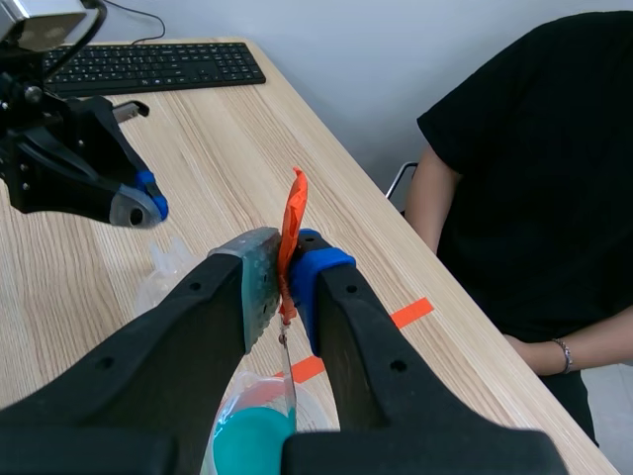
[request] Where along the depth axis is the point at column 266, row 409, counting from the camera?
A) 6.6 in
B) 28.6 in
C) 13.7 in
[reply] C)
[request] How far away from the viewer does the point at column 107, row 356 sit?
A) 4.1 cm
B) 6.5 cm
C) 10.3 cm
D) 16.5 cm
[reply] B)
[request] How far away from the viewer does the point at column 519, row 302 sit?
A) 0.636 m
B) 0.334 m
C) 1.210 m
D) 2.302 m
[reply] A)
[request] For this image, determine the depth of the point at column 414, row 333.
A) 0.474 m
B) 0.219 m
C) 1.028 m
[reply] A)
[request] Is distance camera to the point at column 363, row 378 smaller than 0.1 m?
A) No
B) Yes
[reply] B)
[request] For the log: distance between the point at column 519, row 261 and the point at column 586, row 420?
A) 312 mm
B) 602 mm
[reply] A)
